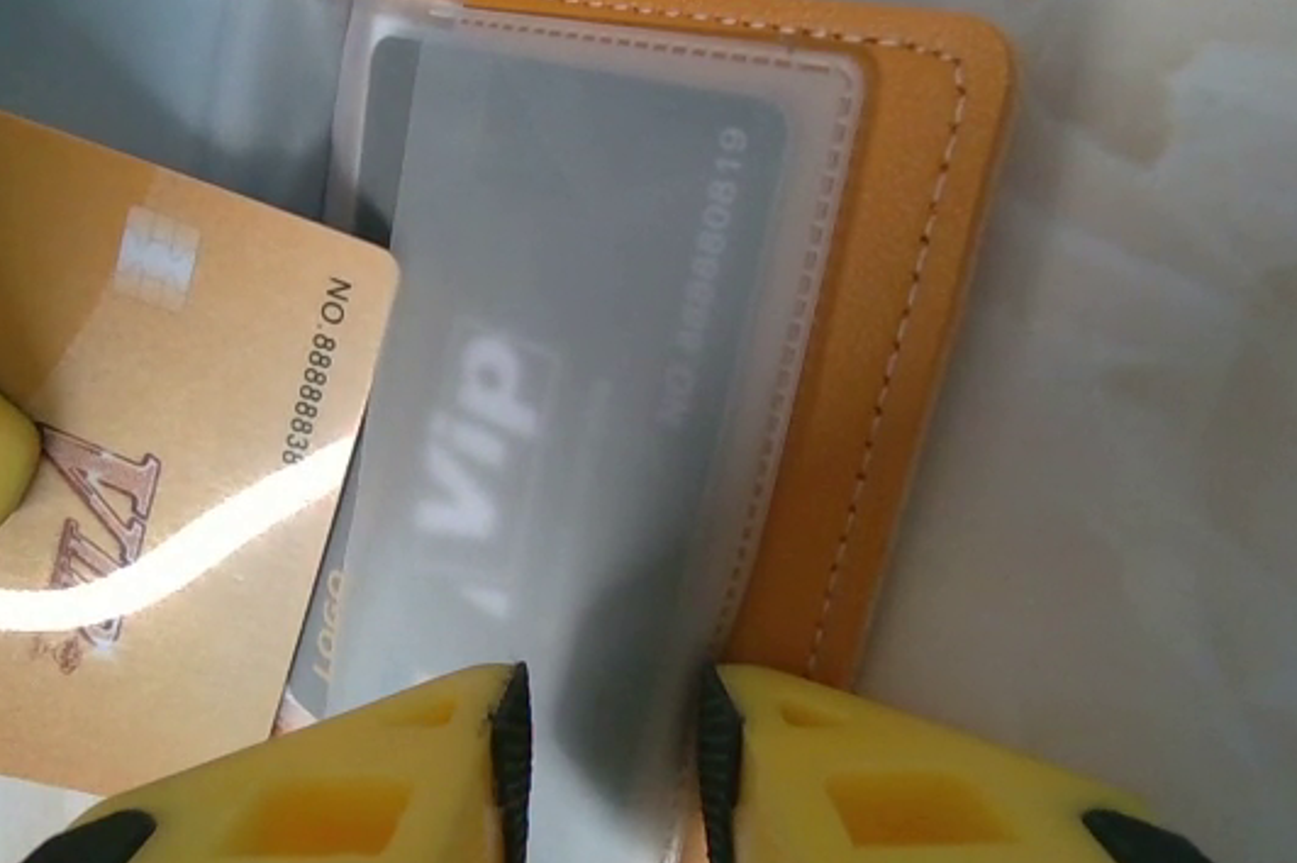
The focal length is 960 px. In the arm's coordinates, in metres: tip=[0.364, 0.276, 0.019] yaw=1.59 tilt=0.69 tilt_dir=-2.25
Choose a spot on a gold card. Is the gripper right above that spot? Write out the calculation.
Gold card: at (184, 327)
Going straight down, the gripper lands at: (628, 706)
Error right in the image ≈ -0.053 m
Error up in the image ≈ 0.037 m
Image right, in the arm's axes = (cos(yaw), sin(yaw)) = (cos(1.59), sin(1.59)) = (-0.019, 1.000)
Image up, in the arm's axes = (-sin(yaw), cos(yaw)) = (-1.000, -0.019)
Move = error right × image right + error up × image up = -0.053 × (-0.019, 1.000) + 0.037 × (-1.000, -0.019) = (-0.036, -0.054) m
Goal = tip + move = (0.364, 0.276) + (-0.036, -0.054) = (0.328, 0.222) m
Distance to move = √((-0.036)² + (-0.054)²) = 0.065 m
Lined up (within 0.02 m)? 0.065 ≥ 0.02, so no
